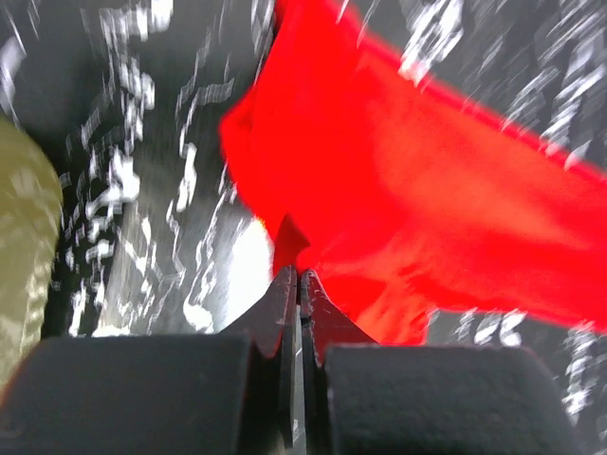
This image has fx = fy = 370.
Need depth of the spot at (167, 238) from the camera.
12.9 inches
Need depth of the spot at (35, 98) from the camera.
11.3 inches
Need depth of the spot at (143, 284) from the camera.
12.9 inches
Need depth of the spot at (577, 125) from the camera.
18.2 inches
